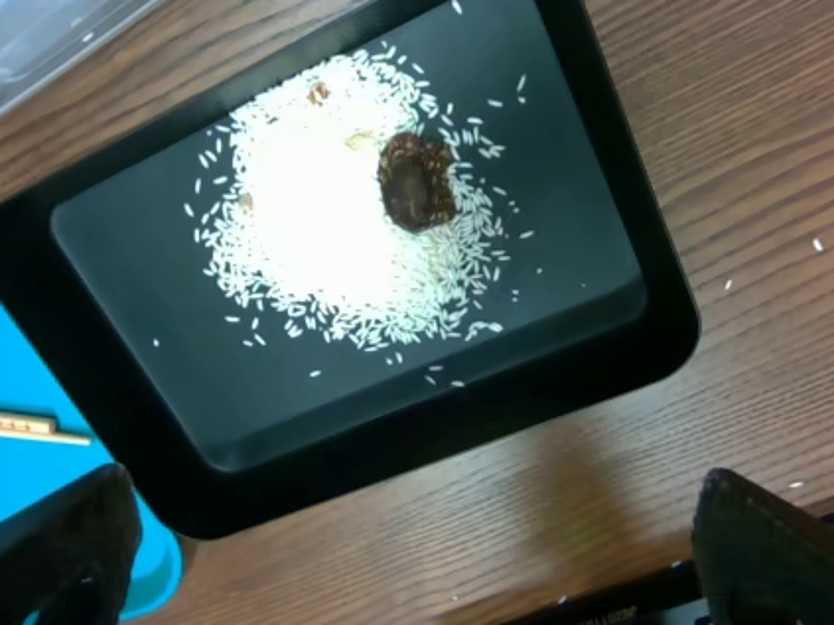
**Question:** Would you say the black tray at (245, 440) is left or right of the gripper? Return JSON.
**Answer:** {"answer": "left"}

**Question:** Along the gripper's pointing direction, how far is the fingertip plane from the black tray at (245, 440)? Give it in mm. Return JSON.
**Answer:** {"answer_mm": 202}

